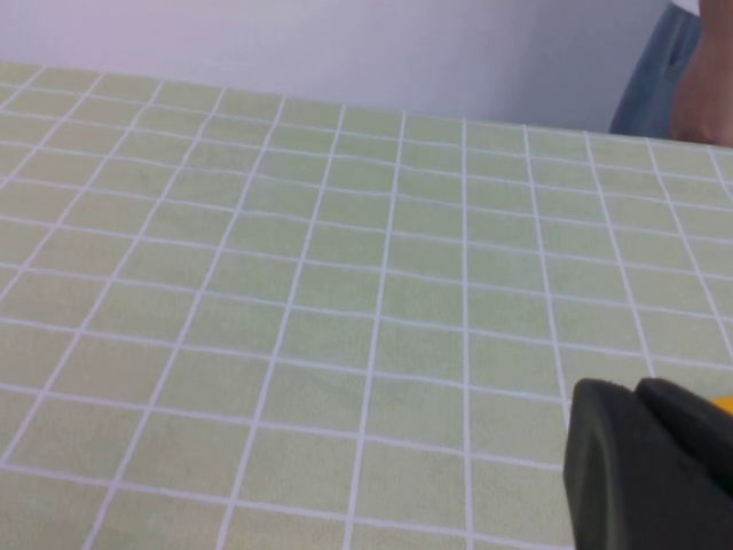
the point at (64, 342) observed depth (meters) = 0.356
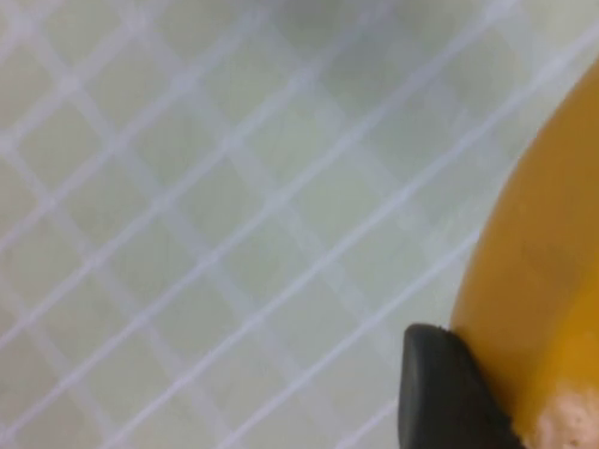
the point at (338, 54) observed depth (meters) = 0.401
